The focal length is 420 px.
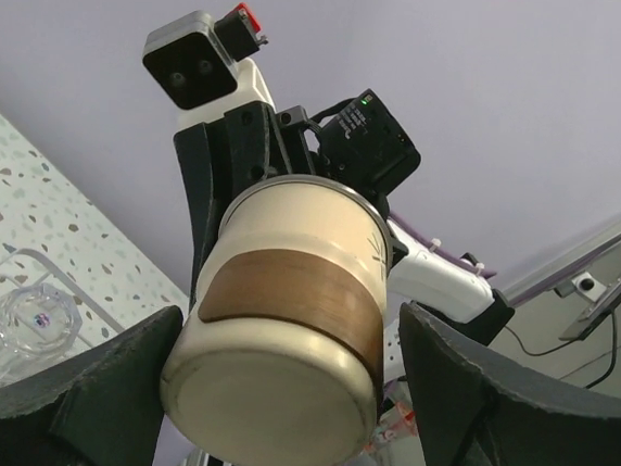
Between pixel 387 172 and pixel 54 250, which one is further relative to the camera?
pixel 54 250

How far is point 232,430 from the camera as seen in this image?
0.122 m

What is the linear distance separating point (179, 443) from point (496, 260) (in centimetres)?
67.1

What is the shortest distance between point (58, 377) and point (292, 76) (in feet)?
2.230

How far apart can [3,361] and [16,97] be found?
552mm

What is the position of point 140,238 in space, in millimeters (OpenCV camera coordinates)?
(-323, 10, 805)

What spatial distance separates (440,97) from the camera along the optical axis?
0.714 m

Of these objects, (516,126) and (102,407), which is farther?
(516,126)

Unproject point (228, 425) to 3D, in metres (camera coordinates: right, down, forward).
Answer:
(-0.024, 0.055, 0.121)

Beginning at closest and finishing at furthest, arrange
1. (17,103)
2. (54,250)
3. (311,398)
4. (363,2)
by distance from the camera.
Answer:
(311,398), (54,250), (363,2), (17,103)

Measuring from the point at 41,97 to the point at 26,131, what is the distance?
0.068 m

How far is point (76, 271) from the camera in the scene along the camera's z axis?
0.600 metres

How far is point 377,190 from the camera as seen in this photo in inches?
13.05

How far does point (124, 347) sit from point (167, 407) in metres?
0.028

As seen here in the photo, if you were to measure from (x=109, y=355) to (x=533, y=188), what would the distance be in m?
0.828

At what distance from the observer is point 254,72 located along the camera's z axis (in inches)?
9.90

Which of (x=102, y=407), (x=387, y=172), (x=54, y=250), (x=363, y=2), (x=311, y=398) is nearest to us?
(x=102, y=407)

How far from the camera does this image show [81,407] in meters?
0.080

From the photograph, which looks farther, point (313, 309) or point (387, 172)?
point (387, 172)

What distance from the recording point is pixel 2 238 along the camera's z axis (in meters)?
0.528

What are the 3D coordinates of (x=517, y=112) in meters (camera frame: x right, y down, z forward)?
(0.356, -0.208, 0.724)

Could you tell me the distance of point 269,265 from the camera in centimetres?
12.4

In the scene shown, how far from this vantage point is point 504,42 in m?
0.682
